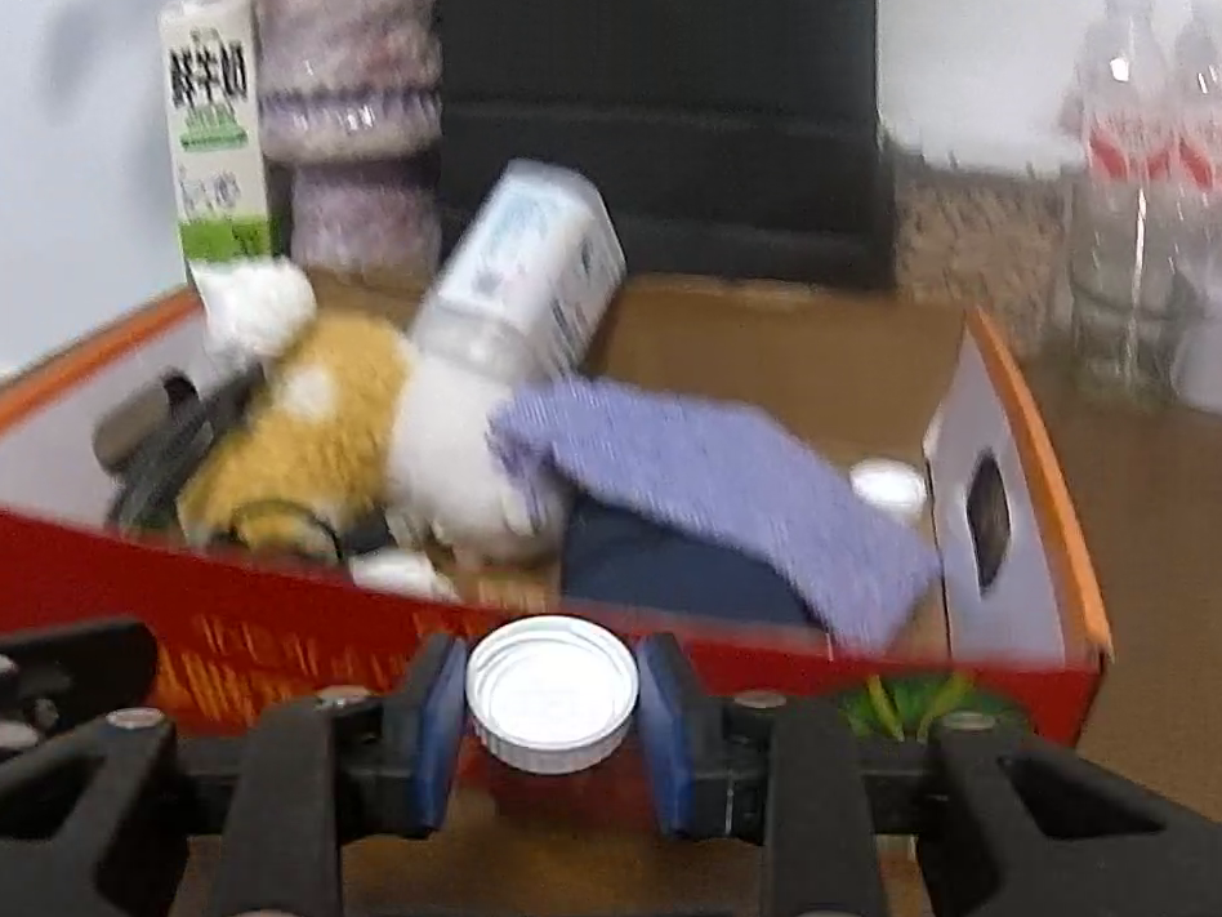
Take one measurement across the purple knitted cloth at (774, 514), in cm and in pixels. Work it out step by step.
True span ~ 14.2 cm
Edges: (535, 387), (922, 592)
Span in pixels = sqrt((922 - 535)**2 + (592 - 387)**2) = 438 px
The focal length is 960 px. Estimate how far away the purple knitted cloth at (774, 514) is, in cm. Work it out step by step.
Depth = focal length * true span / span in pixels = 960 * 14.2 / 438 = 31.1 cm
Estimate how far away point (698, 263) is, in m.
0.533
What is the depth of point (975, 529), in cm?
29.3
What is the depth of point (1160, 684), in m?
0.255
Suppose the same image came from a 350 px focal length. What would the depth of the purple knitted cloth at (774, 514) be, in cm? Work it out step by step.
Depth = focal length * true span / span in pixels = 350 * 14.2 / 438 = 11.3 cm
